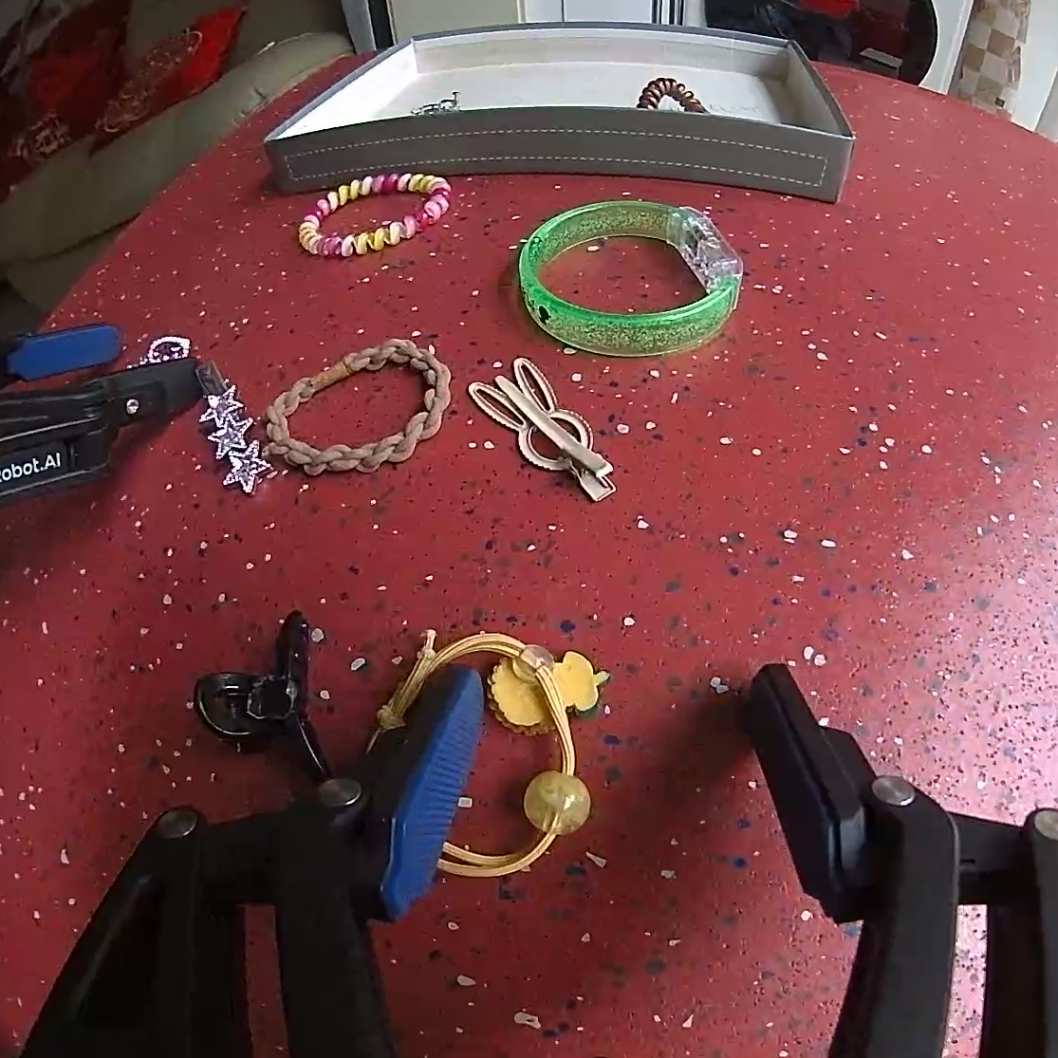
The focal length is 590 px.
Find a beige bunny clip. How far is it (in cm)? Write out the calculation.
Position in the image: (538, 426)
Edge pixels: (522, 457), (573, 410)
Span in the image = sqrt((573 - 522)**2 + (457 - 410)**2) = 69 px
Actual span ~ 2.0 cm
Depth = focal length * actual span / span in the image = 590 * 2.0 / 69 = 17.1 cm
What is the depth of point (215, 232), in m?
0.236
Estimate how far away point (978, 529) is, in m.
0.148
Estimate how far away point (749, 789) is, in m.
0.117
